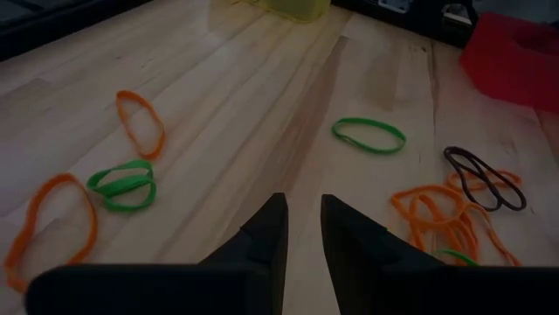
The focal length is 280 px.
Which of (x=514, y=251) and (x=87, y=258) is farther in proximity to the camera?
(x=514, y=251)

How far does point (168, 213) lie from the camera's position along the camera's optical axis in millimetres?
180

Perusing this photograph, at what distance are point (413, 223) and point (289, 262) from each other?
0.101 metres

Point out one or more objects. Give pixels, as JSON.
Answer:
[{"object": "single green band", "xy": [369, 136]}]

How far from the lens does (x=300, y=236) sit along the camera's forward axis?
0.187 m

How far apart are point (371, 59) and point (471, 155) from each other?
0.179 metres

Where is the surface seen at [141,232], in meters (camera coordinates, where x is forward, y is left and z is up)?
(0.169, 0.084, -0.043)

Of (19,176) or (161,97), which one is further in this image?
(161,97)

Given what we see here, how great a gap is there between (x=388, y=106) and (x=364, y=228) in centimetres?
26.6

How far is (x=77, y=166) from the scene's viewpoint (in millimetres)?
190

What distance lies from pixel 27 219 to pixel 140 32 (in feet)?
0.775

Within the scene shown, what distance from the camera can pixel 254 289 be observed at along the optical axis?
0.135 feet

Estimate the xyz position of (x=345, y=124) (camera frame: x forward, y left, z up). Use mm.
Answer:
(275, -62, 34)

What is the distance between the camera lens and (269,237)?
0.070 m

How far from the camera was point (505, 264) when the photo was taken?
20.2 cm

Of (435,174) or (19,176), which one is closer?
(19,176)

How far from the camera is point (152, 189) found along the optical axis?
185 mm

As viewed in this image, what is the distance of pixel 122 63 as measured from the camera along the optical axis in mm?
273
